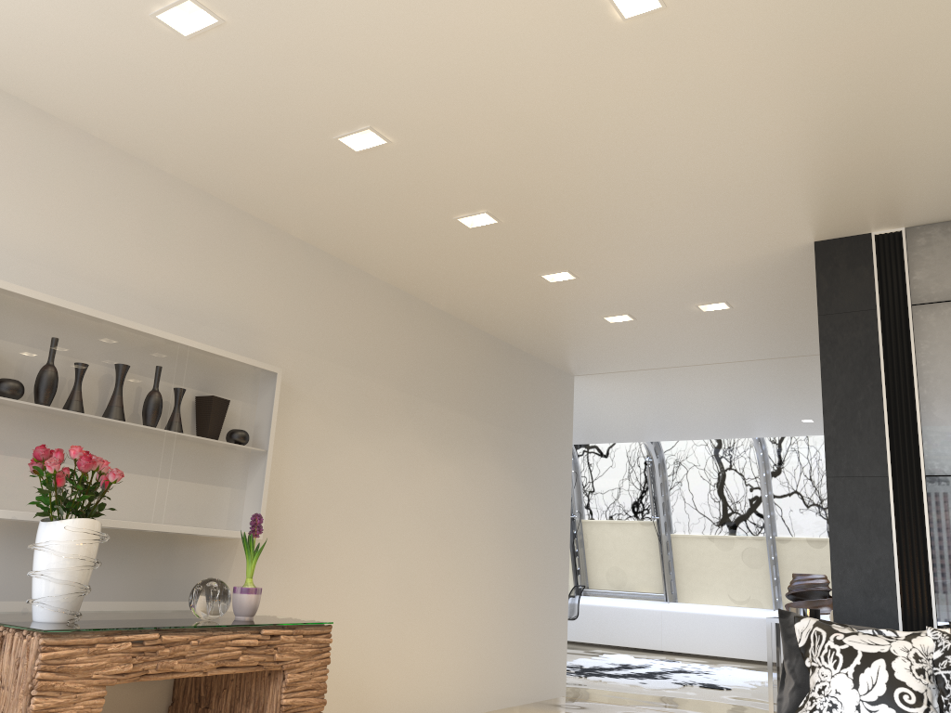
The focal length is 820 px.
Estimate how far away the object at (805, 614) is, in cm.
434.4
